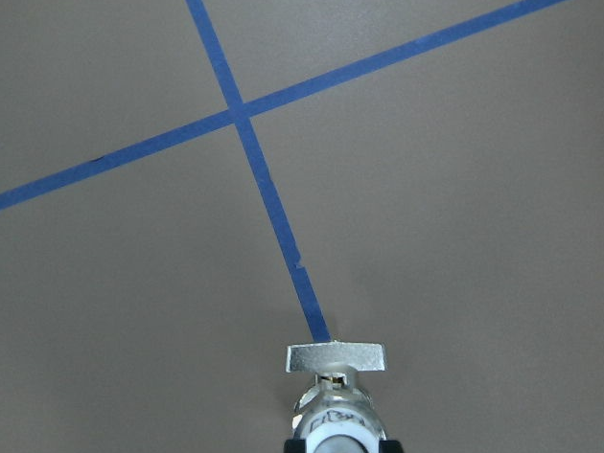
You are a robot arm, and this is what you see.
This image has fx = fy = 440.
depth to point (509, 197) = 10.5 inches.
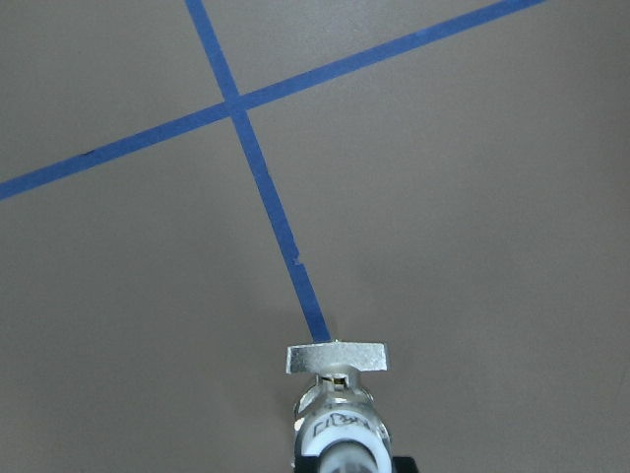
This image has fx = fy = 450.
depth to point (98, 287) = 10.4 inches.
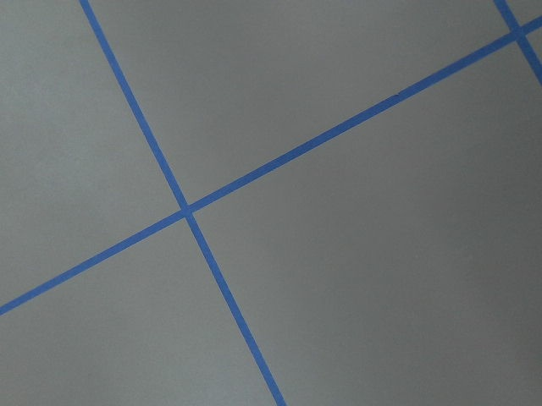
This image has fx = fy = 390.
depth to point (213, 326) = 18.2 inches.
